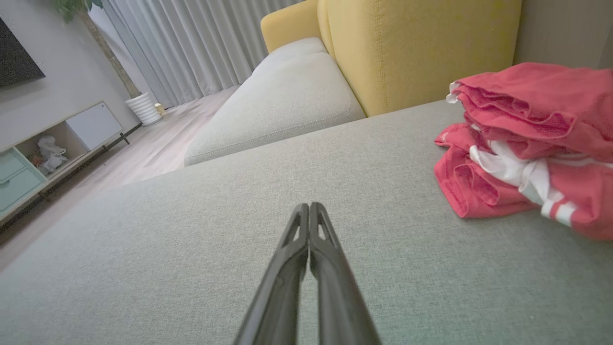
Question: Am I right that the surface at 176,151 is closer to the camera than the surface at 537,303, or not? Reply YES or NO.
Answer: NO

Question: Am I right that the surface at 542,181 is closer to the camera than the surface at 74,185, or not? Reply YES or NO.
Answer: YES

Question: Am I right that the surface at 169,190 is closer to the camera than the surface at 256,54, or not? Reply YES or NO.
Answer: YES

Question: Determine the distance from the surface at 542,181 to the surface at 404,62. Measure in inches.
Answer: 16.4 in

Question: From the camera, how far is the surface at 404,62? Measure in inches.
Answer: 19.2 in

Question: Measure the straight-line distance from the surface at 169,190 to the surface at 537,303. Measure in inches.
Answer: 19.5 in

